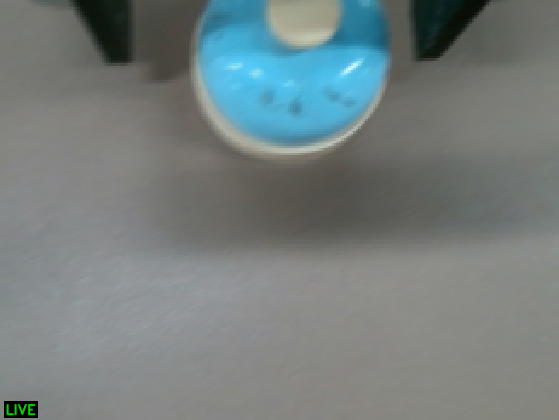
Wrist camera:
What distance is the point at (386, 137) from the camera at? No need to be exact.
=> 17 cm.
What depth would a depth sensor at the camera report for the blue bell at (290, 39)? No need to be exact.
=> 12 cm.
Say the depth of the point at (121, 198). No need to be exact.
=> 16 cm.
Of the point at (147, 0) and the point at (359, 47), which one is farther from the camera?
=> The point at (147, 0).
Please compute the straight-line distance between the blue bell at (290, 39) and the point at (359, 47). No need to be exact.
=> 2 cm.
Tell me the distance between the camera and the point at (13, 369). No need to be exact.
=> 15 cm.
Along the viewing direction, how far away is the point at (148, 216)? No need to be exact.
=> 16 cm.
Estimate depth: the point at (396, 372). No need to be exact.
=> 16 cm.
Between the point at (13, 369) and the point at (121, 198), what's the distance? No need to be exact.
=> 7 cm.
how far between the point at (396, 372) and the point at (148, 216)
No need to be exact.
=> 10 cm.
